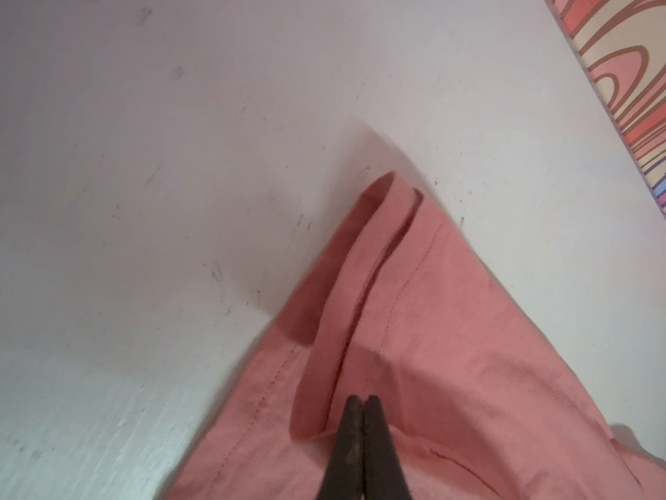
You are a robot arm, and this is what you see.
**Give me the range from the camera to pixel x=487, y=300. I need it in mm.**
176mm

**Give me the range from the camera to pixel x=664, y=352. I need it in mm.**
314mm

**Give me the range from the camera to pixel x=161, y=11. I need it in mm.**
108mm

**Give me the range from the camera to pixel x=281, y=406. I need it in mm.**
129mm

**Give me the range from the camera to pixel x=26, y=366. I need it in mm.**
99mm

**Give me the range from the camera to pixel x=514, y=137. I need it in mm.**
186mm

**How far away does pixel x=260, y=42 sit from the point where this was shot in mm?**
121mm

